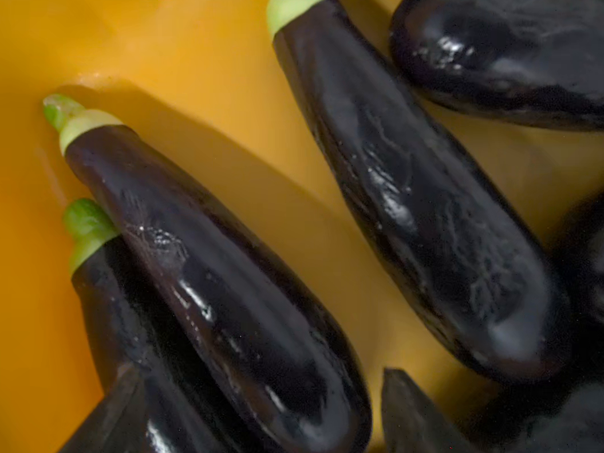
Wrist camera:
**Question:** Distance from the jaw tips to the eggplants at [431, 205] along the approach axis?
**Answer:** Still 37 millimetres.

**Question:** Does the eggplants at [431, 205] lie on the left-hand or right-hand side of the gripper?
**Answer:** For the eggplants at [431, 205], it's right.

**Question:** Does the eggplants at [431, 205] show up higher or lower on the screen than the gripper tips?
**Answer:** The eggplants at [431, 205] is higher in the image.

